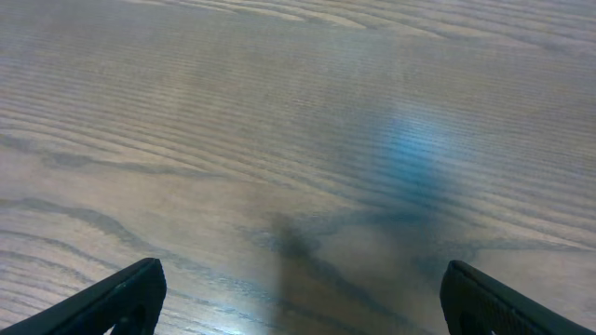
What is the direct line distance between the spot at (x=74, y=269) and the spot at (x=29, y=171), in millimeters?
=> 100 mm
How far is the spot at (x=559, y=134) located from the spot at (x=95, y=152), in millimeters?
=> 370 mm
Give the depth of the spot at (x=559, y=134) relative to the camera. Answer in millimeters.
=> 231 mm
